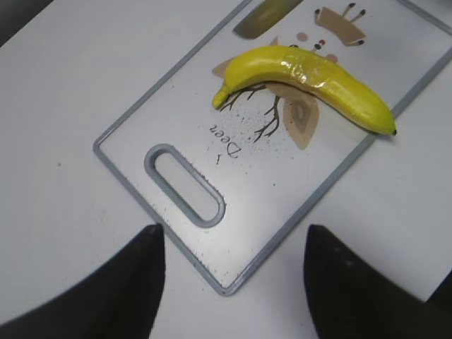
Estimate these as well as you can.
Operator: Which horizontal and vertical shift centers the end effector on the blade located at (x=267, y=14) in cm? Leave out the unit. Count right and up as positive.
Robot: (4.1, 8.9)
Operator: How far above or below the gripper's pointing line does the banana sit in the in-hand camera in cm? Leave out the unit. Count up as positive.
Robot: 3.8
Operator: how far in front of the tool tip is the blade located at (x=267, y=14), along the approach
Answer in cm. Leave out the unit.
Robot: 34.0
Operator: sideways offset the banana vs gripper
Answer in cm. Leave out the unit. Positive means right.
Robot: 6.3
